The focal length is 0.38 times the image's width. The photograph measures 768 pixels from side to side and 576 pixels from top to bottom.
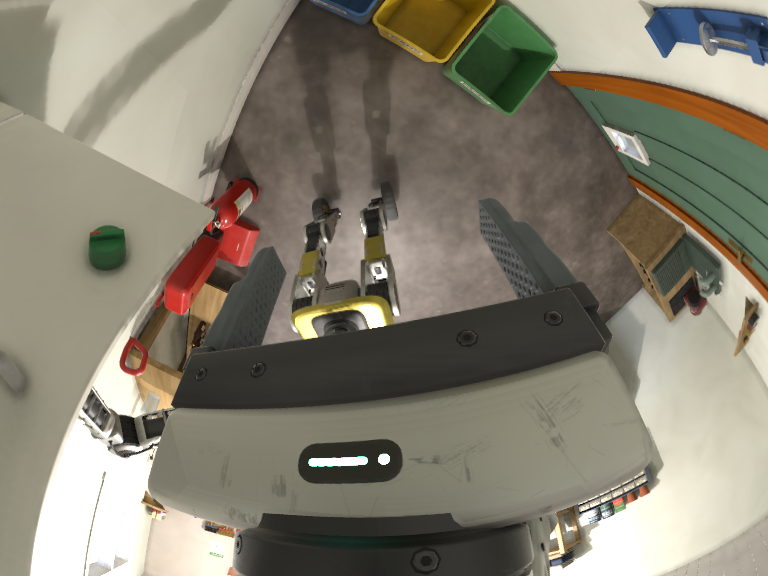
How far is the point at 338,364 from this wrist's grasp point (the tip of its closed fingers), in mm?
98

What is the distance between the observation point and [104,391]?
795 millimetres

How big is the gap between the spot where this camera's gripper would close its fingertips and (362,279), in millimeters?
733

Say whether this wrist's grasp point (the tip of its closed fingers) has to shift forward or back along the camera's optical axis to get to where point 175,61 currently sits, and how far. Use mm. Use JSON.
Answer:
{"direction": "forward", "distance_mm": 337}

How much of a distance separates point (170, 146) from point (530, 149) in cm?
171.9

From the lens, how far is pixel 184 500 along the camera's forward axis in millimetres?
39

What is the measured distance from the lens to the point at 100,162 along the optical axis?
0.169 meters

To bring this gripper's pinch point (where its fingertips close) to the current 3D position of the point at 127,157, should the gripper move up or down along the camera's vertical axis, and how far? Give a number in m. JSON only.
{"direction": "up", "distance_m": 0.349}

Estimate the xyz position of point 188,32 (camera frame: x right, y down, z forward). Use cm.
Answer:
(-54.2, -70.8, 44.4)

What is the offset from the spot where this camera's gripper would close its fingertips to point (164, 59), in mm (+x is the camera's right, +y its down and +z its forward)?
(-581, -583, 288)

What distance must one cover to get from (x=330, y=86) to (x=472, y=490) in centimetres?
152.7

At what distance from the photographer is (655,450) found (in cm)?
134.4

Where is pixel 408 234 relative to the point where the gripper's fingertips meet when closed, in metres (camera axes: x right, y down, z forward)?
(0.150, -0.292, 1.553)

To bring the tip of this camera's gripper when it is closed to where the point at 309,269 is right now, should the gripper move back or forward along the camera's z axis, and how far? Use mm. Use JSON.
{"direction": "forward", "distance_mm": 812}

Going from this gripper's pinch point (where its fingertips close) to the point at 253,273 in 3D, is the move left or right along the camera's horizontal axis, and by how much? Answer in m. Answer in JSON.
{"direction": "left", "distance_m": 0.059}

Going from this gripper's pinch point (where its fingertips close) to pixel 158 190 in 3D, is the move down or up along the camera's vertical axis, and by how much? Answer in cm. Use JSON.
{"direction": "up", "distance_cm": 6.5}

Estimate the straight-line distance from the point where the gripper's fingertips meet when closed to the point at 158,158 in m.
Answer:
1.049

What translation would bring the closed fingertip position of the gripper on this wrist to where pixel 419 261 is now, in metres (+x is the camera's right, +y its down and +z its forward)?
(0.230, -0.142, 1.679)

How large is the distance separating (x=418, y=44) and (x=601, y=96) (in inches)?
35.94

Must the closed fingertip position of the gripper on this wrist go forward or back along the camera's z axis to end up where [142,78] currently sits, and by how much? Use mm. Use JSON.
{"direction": "forward", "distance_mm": 259}
